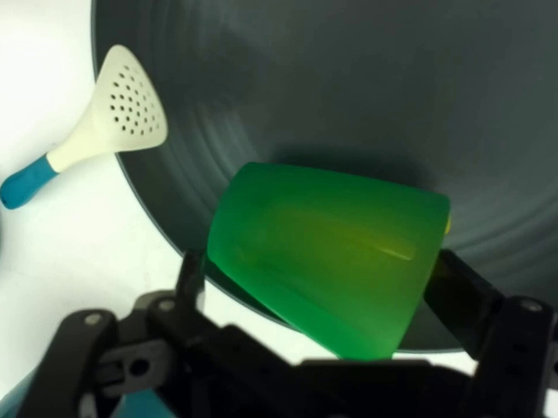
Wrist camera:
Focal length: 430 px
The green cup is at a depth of 15.5 centimeters.
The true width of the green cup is 8.4 centimeters.
